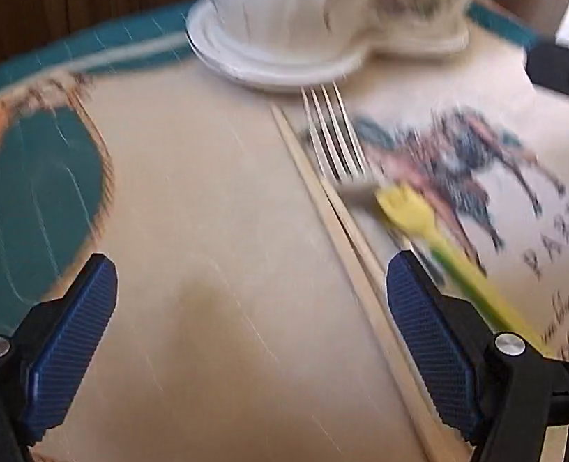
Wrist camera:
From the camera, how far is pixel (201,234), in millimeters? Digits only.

166

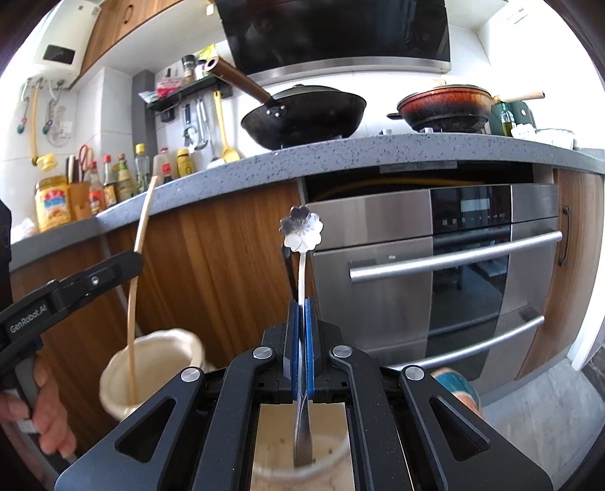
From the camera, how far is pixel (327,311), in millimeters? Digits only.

389

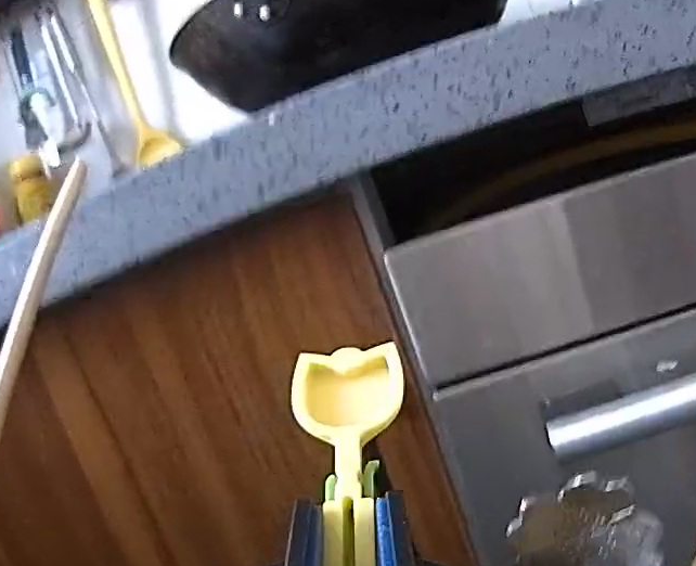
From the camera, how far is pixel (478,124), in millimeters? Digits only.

295

